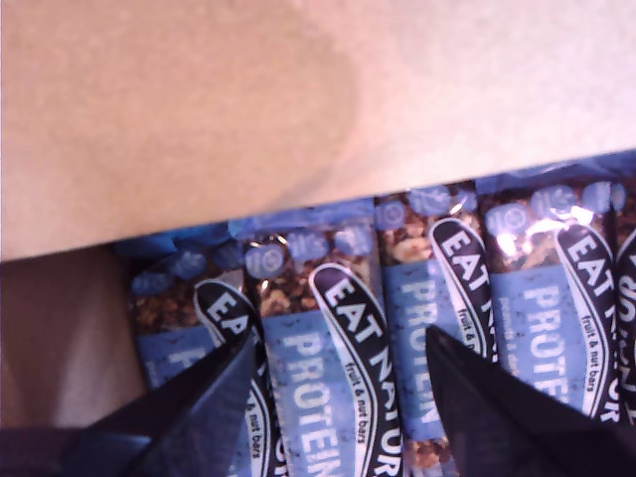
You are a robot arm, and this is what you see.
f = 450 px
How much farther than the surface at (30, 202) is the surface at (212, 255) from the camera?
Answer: 6.2 centimetres.
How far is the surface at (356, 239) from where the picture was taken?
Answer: 13.7 centimetres.
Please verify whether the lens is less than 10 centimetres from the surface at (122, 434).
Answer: Yes.
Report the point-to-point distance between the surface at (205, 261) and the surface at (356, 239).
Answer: 4.7 centimetres.
